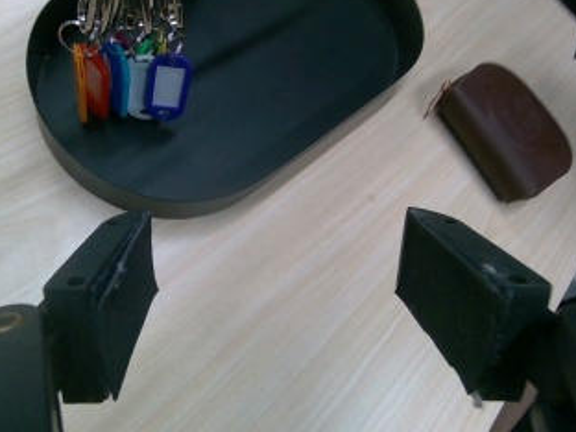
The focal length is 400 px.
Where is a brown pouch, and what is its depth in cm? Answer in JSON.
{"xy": [501, 122], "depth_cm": 29.8}
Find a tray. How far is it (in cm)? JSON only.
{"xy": [300, 52], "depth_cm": 29.3}
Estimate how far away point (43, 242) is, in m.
0.199
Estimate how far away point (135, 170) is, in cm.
22.5
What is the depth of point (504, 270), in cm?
7.1
